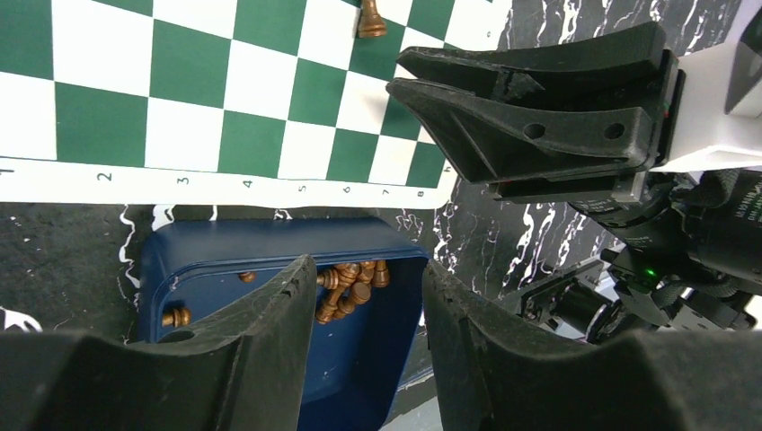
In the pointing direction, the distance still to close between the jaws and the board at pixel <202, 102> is 10 cm.
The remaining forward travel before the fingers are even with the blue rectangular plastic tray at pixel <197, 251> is 3 cm.
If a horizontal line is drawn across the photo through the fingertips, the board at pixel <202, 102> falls above it.
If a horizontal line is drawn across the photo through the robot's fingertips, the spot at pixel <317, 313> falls below it.
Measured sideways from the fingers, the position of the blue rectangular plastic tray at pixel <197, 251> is 9 cm to the left.
